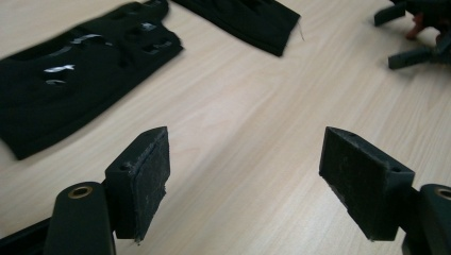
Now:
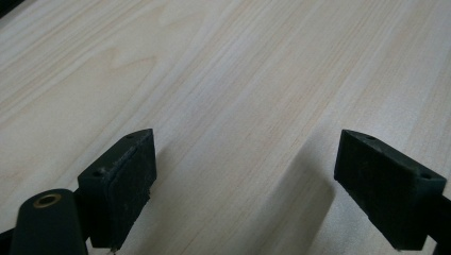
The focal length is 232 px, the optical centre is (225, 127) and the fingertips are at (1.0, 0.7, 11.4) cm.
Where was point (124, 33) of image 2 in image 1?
[181, 129]
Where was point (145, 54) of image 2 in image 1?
[193, 146]
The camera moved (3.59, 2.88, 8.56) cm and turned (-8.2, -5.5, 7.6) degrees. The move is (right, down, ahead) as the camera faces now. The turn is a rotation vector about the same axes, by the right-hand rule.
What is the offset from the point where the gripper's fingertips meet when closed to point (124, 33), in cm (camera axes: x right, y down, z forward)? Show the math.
Match in image 1: (181, 129)
Lens distortion: small
Corrected for the turn = (181, 129) rotated by (8.2, 5.5, -7.6) degrees = (202, 100)
Disparity in x = 202 − 124 = 78 px
Pixels from centre = 202 − 225 = -23 px
Depth = (focal length × move right − pixels from centre × move ahead) ÷ disparity = (232 × 3.59 − (-23) × 8.56) ÷ 78 = (832.88 − (-196.88)) ÷ 78 = 1029.76 ÷ 78 = 13.2 cm
Right of the camera = (x − centre x) × depth ÷ focal length = (124 − 225) × 13.2 ÷ 232 = -5.7 cm
Down from the camera = (y − centre y) × depth ÷ focal length = (33 − 127) × 13.2 ÷ 232 = -5.3 cm
Offset = (right, down, depth) − fingertips = (-5.7, -5.3, 13.2) − (1.0, 0.7, 11.4) = (-6.7, -6.0, 1.8) cm
Is that point where the fingertips would close? no
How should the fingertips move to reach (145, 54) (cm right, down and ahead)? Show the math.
Match in image 1: (193, 146)
Lens distortion: small
Corrected for the turn = (193, 146) rotated by (8.2, 5.5, -7.6) degrees = (216, 115)
Disparity in x = 216 − 145 = 71 px
Pixels from centre = 216 − 225 = -9 px
Depth = (focal length × move right − pixels from centre × move ahead) ÷ disparity = (232 × 3.59 − (-9) × 8.56) ÷ 71 = (832.88 − (-77.04)) ÷ 71 = 909.92 ÷ 71 = 12.8 cm
Right of the camera = (x − centre x) × depth ÷ focal length = (145 − 225) × 12.8 ÷ 232 = -4.4 cm
Down from the camera = (y − centre y) × depth ÷ focal length = (54 − 127) × 12.8 ÷ 232 = -4.0 cm
Offset = (right, down, depth) − fingertips = (-4.4, -4.0, 12.8) − (1.0, 0.7, 11.4) = (-5.4, -4.7, 1.4) cm
Is that point where the fingertips would close? no
